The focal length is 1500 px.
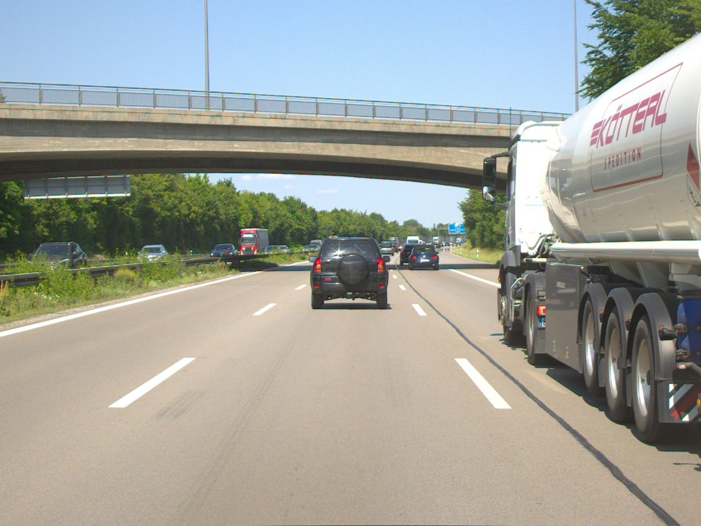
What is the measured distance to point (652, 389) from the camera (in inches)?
469

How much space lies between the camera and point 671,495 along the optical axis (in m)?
9.27

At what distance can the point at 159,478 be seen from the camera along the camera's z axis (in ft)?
32.0

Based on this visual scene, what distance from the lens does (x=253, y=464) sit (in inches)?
408

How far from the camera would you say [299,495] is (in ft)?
30.0

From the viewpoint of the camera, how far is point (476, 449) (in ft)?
36.9

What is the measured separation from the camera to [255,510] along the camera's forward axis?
8568 mm

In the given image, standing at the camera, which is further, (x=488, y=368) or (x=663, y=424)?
(x=488, y=368)

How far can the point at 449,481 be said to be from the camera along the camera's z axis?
31.8 feet

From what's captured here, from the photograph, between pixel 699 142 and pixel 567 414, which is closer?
pixel 699 142

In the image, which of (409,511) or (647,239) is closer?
(409,511)

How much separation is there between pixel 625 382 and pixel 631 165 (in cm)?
182

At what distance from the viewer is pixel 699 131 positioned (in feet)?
33.1

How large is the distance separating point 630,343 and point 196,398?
457 centimetres

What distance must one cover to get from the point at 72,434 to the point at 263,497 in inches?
132

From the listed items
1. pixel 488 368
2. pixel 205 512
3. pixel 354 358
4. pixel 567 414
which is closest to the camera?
pixel 205 512

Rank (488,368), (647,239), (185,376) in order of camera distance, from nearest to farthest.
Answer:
(647,239) < (185,376) < (488,368)

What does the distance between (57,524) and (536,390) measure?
8.26 meters

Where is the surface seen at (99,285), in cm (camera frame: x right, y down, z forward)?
(-660, 58, 3959)

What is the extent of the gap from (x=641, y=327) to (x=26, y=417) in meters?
5.35

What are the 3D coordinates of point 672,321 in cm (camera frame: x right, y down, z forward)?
(226, 40, 1051)

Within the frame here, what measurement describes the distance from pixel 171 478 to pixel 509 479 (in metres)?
2.22

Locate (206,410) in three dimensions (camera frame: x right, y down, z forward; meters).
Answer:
(-1.31, 1.34, 13.72)
